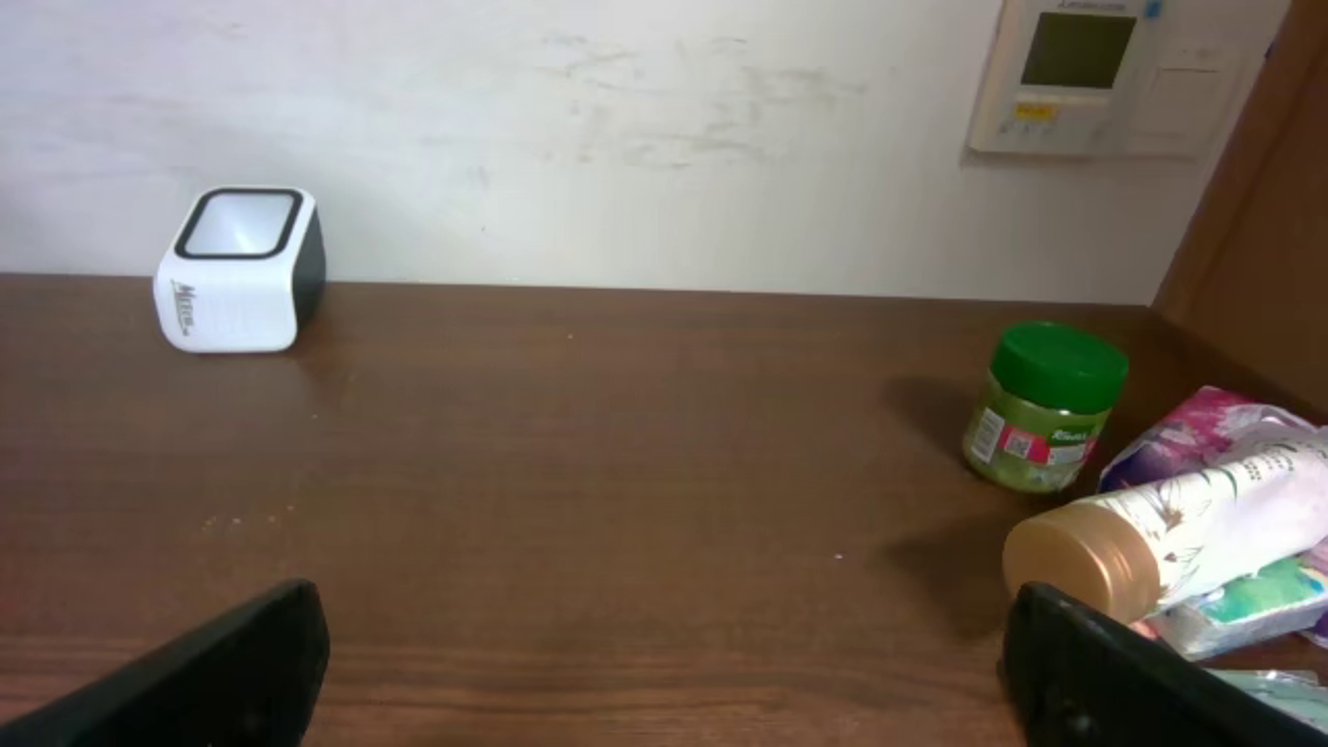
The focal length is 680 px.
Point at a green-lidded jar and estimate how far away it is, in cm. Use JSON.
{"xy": [1042, 407], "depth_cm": 36.0}
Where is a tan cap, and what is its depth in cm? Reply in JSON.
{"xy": [1088, 563], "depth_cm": 23.9}
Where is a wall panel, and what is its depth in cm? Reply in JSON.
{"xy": [1090, 75], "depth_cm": 55.5}
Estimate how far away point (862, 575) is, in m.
0.329
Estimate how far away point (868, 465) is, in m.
0.407
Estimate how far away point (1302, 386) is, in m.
0.537
